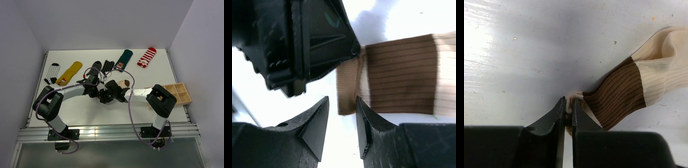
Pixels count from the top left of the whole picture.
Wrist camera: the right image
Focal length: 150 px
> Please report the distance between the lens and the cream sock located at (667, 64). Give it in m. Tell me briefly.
It's roughly 0.159 m from the lens.
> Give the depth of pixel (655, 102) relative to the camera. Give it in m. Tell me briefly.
Roughly 0.208 m from the viewpoint.
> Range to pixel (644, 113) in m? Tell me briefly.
Pixel (644, 113) sits about 0.212 m away.
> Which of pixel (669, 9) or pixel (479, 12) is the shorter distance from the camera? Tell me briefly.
That would be pixel (479, 12).
